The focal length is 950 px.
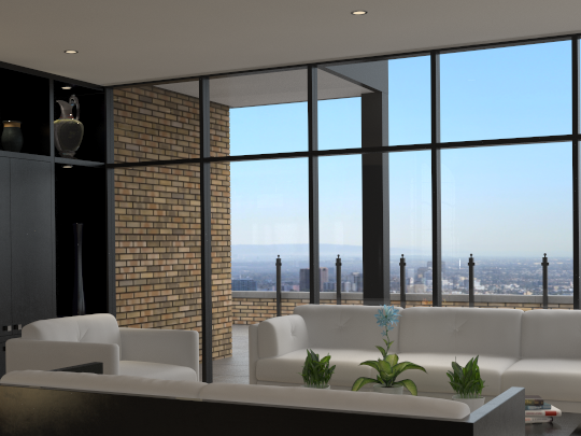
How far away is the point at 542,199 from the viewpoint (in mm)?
6864

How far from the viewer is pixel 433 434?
3.02 meters

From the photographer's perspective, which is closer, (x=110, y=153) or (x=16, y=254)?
(x=16, y=254)

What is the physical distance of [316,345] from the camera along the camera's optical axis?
7.12 metres

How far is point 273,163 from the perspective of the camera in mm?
7736

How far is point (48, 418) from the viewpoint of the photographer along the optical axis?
3.66m

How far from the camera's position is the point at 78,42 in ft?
21.6

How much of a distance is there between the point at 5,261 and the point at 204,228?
1.68 meters

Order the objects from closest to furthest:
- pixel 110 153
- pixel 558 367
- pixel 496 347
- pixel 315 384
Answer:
pixel 315 384 < pixel 558 367 < pixel 496 347 < pixel 110 153

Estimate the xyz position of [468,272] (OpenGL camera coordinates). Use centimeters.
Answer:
(130, -40, -706)

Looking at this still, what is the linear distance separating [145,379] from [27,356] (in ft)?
7.55

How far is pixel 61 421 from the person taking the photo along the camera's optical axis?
3628 mm

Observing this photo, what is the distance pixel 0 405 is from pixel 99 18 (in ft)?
9.70

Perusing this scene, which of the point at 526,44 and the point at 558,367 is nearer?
the point at 558,367

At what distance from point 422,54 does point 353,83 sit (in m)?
0.57

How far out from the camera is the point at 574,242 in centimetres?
671

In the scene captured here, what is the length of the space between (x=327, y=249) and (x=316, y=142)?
2.78ft

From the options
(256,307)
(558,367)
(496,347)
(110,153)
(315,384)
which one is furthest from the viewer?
(110,153)

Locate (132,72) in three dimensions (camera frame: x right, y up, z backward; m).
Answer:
(-1.29, 1.19, -7.77)

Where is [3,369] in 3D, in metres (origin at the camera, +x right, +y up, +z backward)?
(-2.19, -1.16, -7.07)

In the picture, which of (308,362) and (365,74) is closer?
(308,362)

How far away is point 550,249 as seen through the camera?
6833 millimetres

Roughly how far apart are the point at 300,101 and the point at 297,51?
2.10 ft
